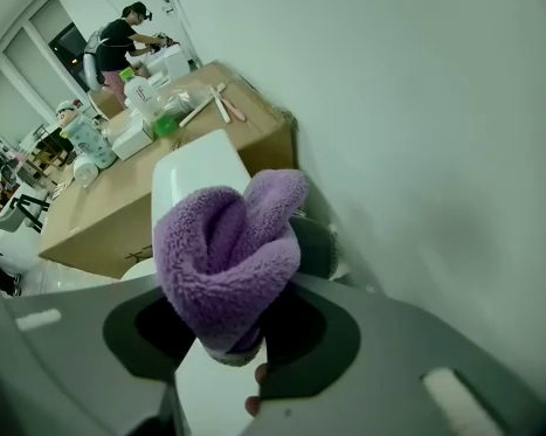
The distance separating the spot at pixel [121, 129] and the bunched purple cloth at [226, 246] is roughly fifty-six centimetres.
The spot at pixel [261, 28] and the spot at pixel [341, 196] sit about thirty-two centimetres from each other.
The bunched purple cloth at [226, 246] is at a depth of eight centimetres.
In the depth comparison of the spot at pixel [206, 73] and the spot at pixel [177, 102], the closer one is the spot at pixel [177, 102].
The Euclidean distance from the spot at pixel [177, 102] to the spot at pixel [118, 164] measures twenty-five centimetres.
In the real scene, the spot at pixel [206, 73] and the spot at pixel [268, 48] are separated by forty-three centimetres, point to point.
The estimated depth of the spot at pixel [118, 164] from the camera is thirty-seven centimetres.
